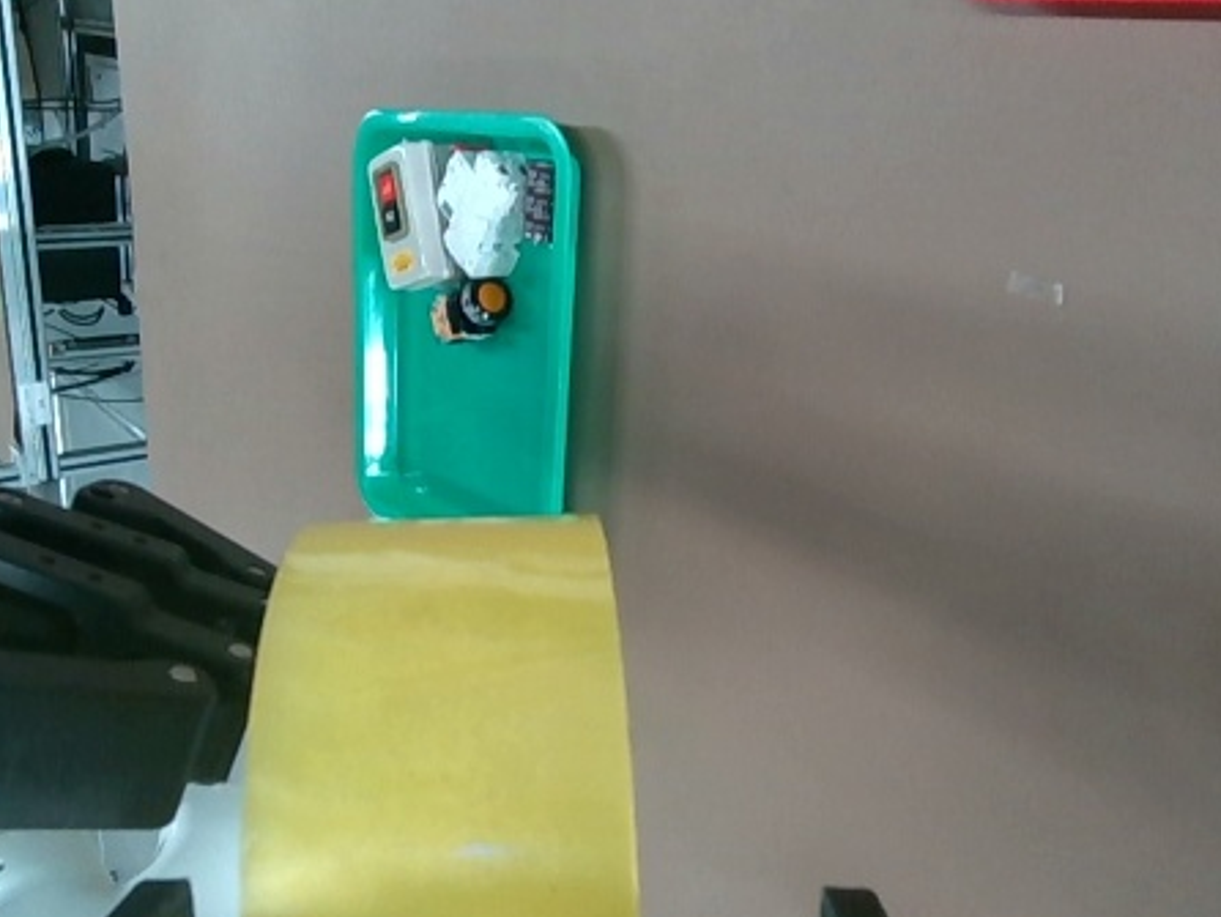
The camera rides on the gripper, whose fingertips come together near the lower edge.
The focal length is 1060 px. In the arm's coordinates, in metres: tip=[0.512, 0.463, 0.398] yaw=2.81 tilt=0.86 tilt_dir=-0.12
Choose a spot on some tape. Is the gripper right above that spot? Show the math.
Tape: pixel (439, 822)
Spot straight below the gripper: (517, 910)
Offset right in the image ~ -0.001 m
Offset up in the image ~ 0.021 m
Image right, in the arm's axes = (cos(yaw), sin(yaw)) = (cos(2.81), sin(2.81)) = (-0.946, 0.326)
Image up, in the arm's axes = (-sin(yaw), cos(yaw)) = (-0.326, -0.946)
Move = offset right * image right + offset up * image up = -0.001 * (-0.946, 0.326) + 0.021 * (-0.326, -0.946) = (-0.006, -0.020) m
Goal = tip + move = (0.512, 0.463) + (-0.006, -0.020) = (0.506, 0.443) m
Distance to move = sqrt((-0.006)**2 + (-0.020)**2) = 0.021 m
Lined up (within 0.02 m)? 0.021 >= 0.02, so no
